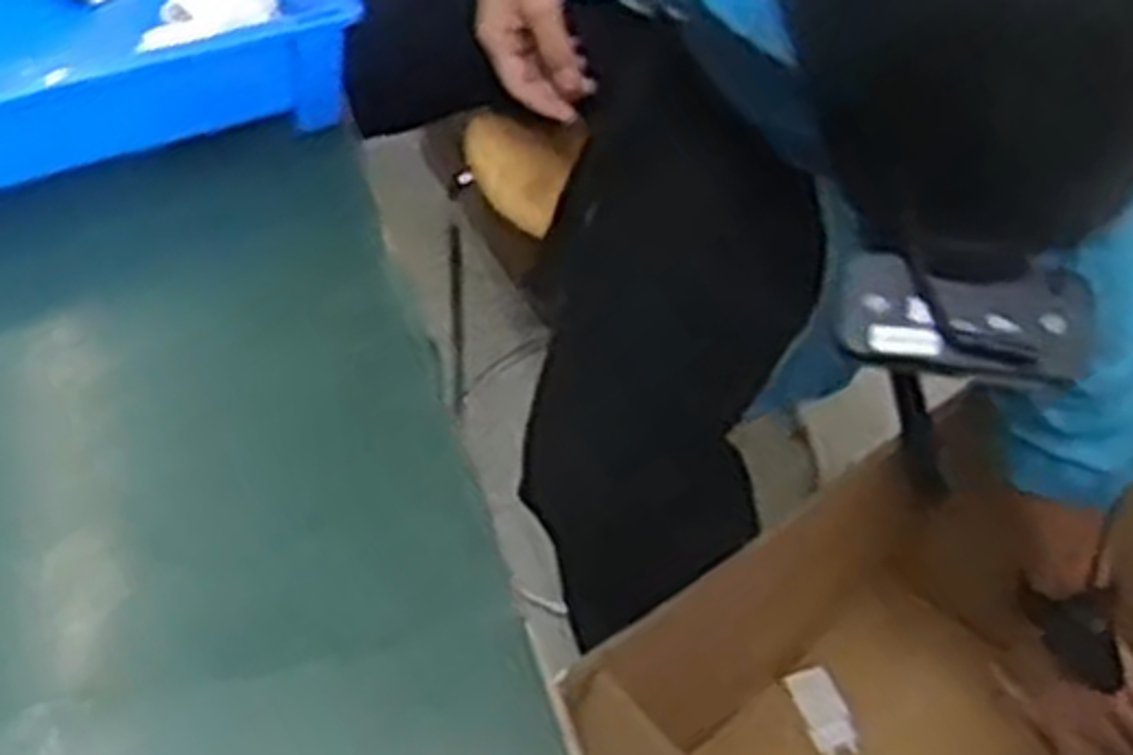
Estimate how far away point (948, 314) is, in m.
0.635
